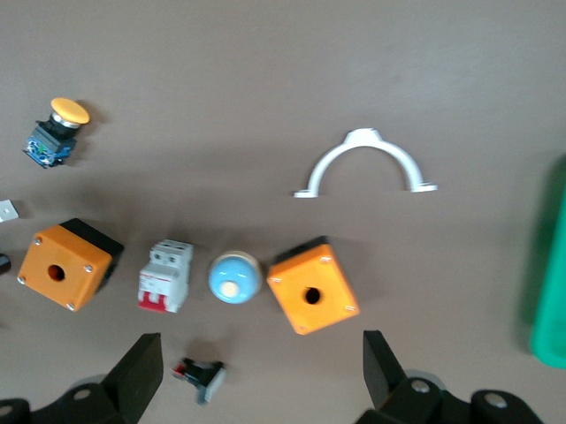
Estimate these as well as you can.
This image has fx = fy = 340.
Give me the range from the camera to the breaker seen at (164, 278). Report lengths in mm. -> 380 mm.
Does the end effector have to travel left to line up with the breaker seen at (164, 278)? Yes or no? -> Yes.
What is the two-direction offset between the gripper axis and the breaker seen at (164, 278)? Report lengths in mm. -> 122 mm to the left, 38 mm down.
